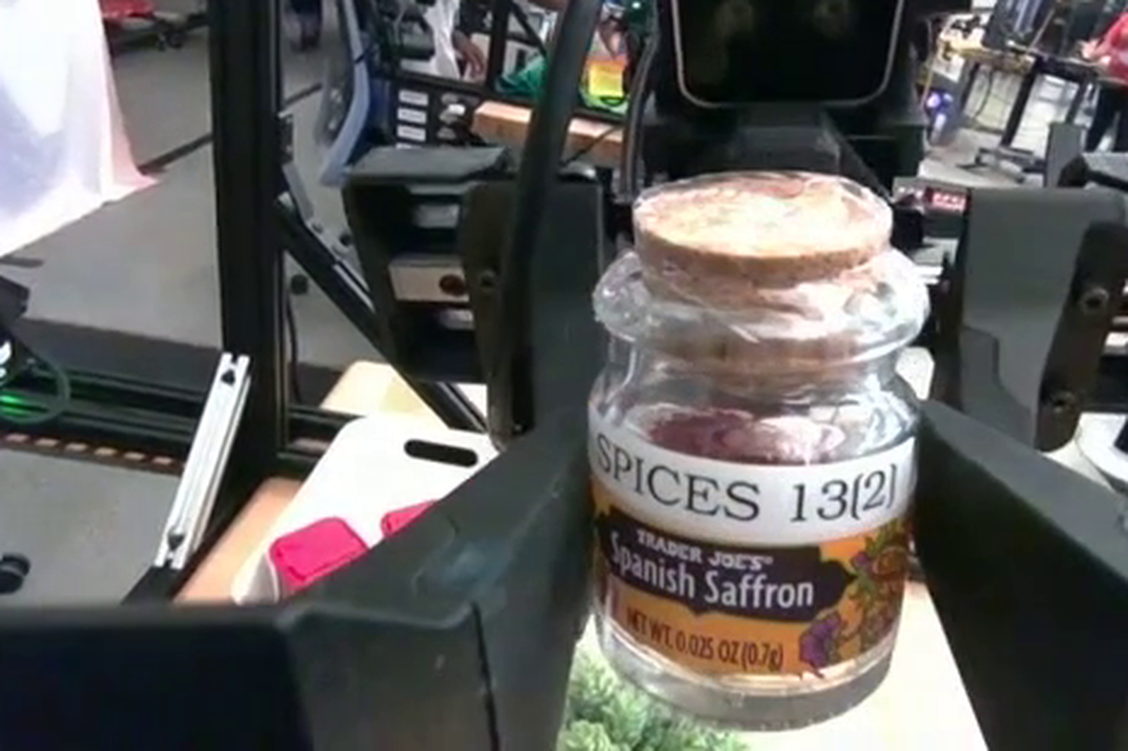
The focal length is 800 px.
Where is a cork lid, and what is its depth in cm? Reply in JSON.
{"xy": [769, 229], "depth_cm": 8.5}
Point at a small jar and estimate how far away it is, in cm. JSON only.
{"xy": [764, 300], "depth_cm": 8.2}
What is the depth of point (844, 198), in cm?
9.2
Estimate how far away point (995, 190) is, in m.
0.141
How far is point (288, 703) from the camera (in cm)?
3.7
